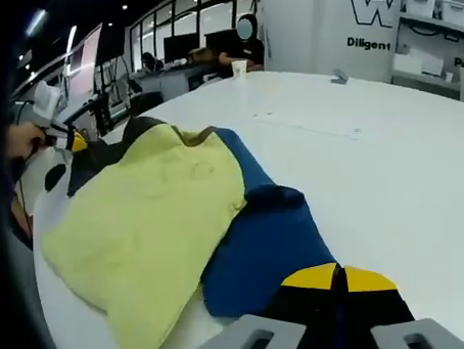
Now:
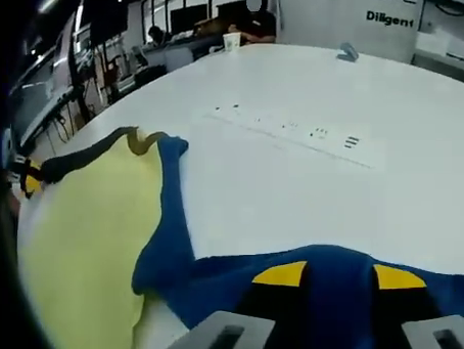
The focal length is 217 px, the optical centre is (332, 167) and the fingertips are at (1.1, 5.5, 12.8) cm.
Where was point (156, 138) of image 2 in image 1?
[212, 130]
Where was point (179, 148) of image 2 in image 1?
[235, 136]
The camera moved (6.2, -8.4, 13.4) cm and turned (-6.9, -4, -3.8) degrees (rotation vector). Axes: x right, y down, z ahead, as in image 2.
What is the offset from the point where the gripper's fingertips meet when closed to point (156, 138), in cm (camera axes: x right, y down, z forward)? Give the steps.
Match in image 1: (212, 130)
Lens distortion: too large to triangulate
Estimated depth ≈ 20.2 cm
Right of the camera ≈ -21.8 cm
Down from the camera ≈ -3.6 cm
Offset = (right, down, depth) - fingertips = (-21.8, -3.6, 20.2) - (1.1, 5.5, 12.8) = (-22.9, -9.1, 7.4) cm
Between the fingers? no
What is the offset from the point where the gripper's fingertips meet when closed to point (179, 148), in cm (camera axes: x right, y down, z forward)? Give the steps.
Match in image 1: (235, 136)
Lens distortion: too large to triangulate
Estimated depth ≈ 21.1 cm
Right of the camera ≈ -18.3 cm
Down from the camera ≈ -2.2 cm
Offset = (right, down, depth) - fingertips = (-18.3, -2.2, 21.1) - (1.1, 5.5, 12.8) = (-19.4, -7.7, 8.3) cm
Between the fingers? no
